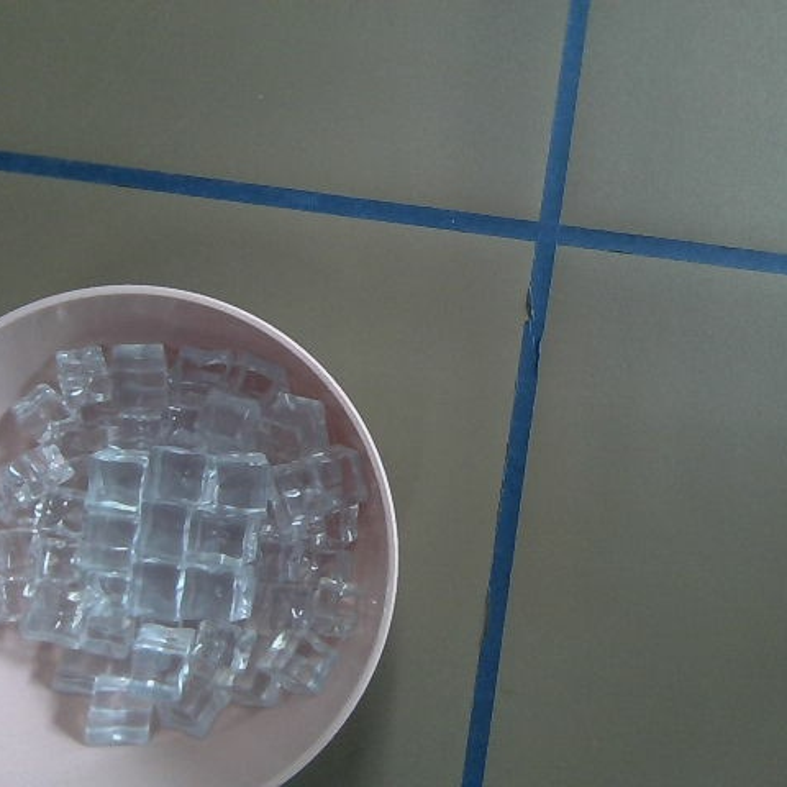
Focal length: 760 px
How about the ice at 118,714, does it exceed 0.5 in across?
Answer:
Yes
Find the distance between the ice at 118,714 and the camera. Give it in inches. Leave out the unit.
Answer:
12.7
